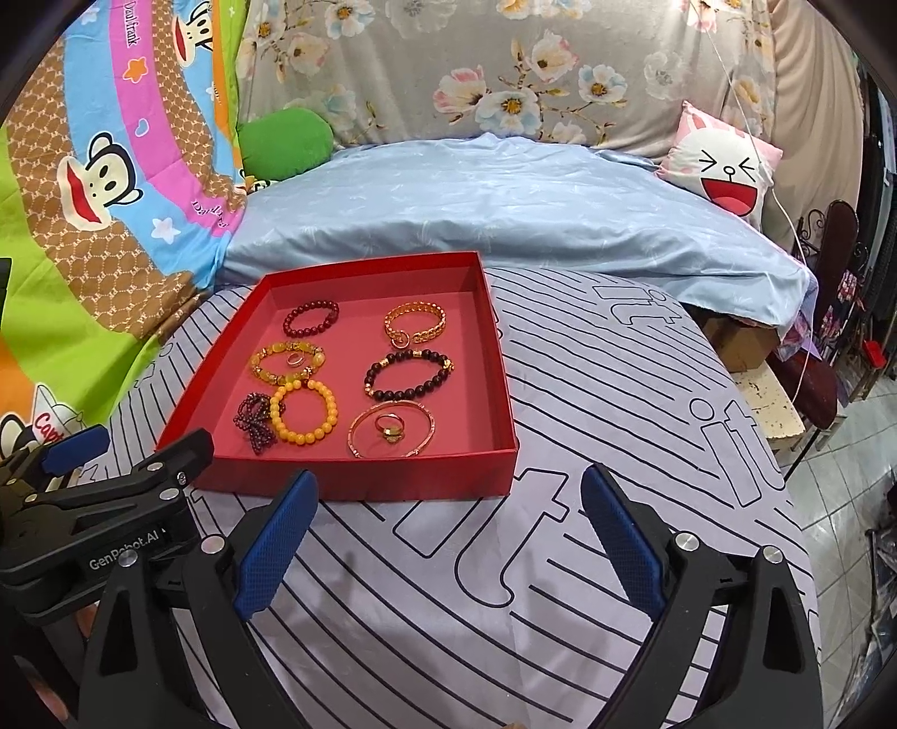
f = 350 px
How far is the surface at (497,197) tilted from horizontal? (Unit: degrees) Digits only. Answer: 2
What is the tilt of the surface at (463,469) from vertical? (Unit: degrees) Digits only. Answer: 0
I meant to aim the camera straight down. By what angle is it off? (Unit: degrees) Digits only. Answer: 47
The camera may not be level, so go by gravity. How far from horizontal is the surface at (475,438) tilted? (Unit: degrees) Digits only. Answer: 2
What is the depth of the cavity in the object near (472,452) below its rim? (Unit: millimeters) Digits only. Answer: 50
